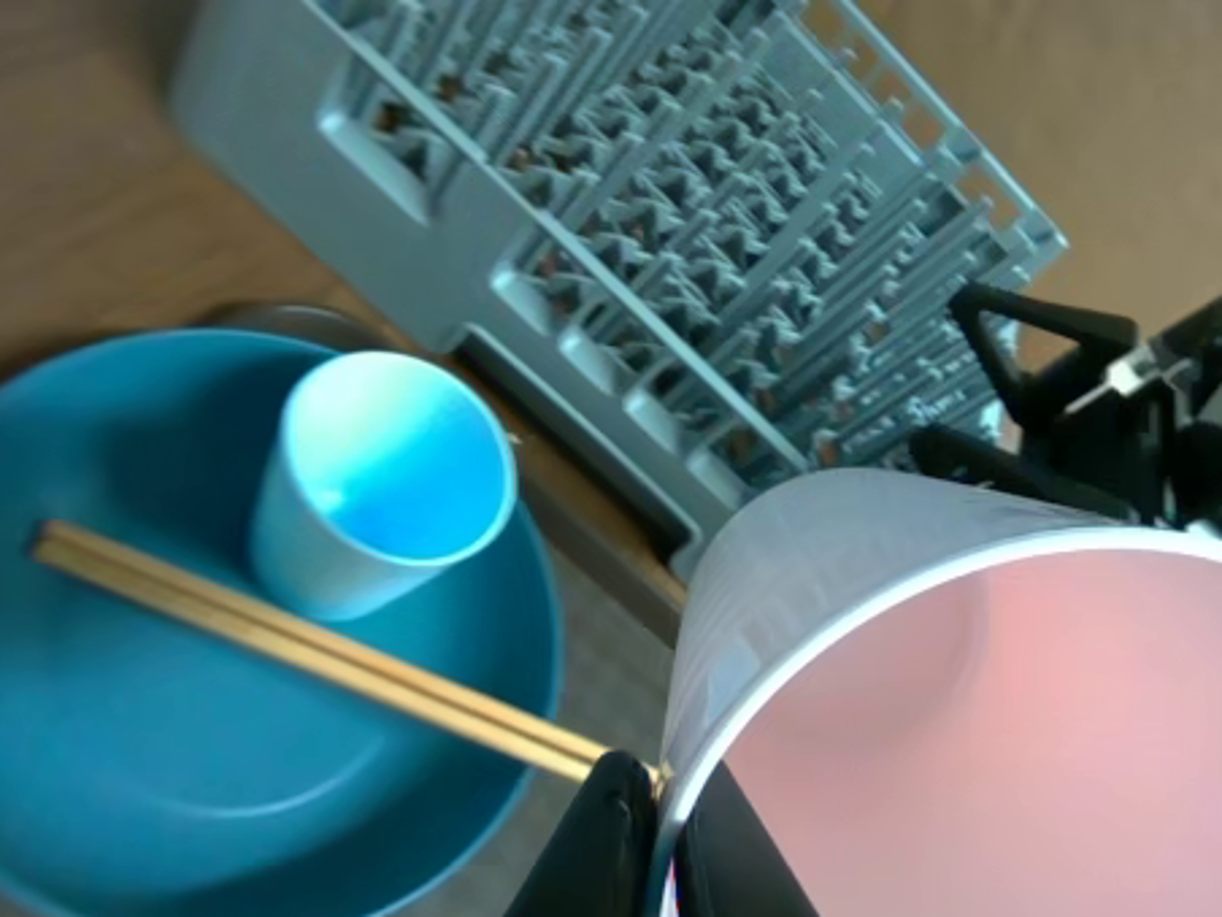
The estimated width of the light blue cup at [387, 490] is 9.4 centimeters.
Relative to the camera, the light blue cup at [387, 490] sits at a depth of 33.0 centimeters.
